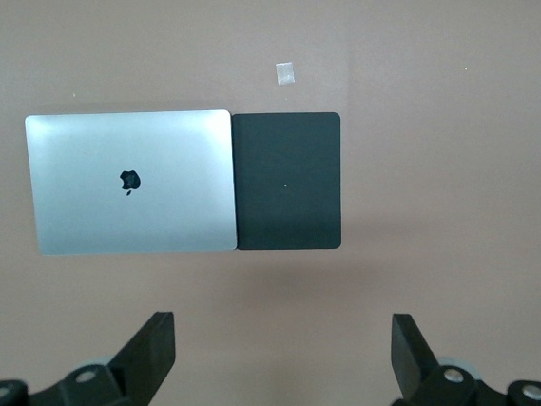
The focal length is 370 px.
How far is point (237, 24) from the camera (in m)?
0.52
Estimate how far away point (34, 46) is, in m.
0.52
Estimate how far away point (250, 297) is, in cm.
57.2
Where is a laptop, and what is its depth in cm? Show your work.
Pixel: (136, 181)
Edges: (31, 185), (233, 180)
Span in pixels = √((233 − 31)² + (185 − 180)²) = 202 px
Real span ≈ 29.1 cm
Distance = focal length × real span ÷ span in pixels = 370 × 29.1 ÷ 202 = 53.3 cm
